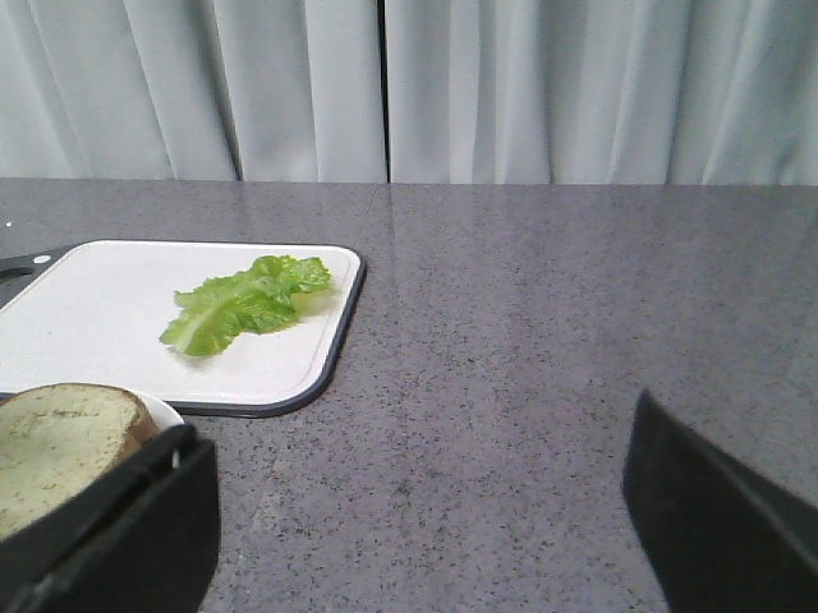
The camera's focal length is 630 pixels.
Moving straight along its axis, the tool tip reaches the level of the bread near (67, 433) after 8.2 inches.
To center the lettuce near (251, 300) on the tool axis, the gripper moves 5.3 inches to the left and 4.8 inches down.
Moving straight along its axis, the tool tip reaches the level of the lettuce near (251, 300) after 15.4 inches.
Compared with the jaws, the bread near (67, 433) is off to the left.
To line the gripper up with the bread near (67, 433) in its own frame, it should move 7.7 inches to the left and 5.1 inches down.
